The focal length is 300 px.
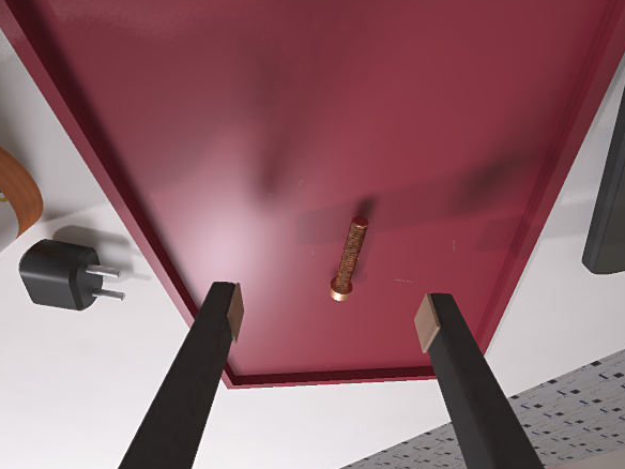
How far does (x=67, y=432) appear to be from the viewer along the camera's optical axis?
0.328 metres

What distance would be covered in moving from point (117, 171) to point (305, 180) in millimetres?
77

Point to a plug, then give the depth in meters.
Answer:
[65, 275], 0.141 meters

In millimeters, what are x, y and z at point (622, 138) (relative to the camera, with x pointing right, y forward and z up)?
(117, 112, 36)

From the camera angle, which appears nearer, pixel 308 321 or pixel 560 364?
pixel 308 321

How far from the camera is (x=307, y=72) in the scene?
0.334 feet

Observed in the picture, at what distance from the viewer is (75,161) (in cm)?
12.7

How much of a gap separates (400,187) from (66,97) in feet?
0.419

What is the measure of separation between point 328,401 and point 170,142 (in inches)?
9.98

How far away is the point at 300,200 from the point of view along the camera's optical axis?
0.135 meters

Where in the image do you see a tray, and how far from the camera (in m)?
(326, 135), 0.116 m

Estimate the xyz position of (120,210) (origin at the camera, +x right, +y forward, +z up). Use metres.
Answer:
(-0.082, 0.130, 0.010)

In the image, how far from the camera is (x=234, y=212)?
0.458 feet

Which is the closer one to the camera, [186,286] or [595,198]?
[595,198]

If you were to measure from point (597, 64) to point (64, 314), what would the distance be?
288mm

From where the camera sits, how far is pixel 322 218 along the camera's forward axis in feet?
0.464

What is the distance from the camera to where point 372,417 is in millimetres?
299

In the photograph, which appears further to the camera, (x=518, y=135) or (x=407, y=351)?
(x=407, y=351)

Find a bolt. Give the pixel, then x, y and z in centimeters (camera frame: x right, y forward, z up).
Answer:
(349, 259), at (1.7, 14.5, -1.2)

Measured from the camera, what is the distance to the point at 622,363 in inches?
78.14
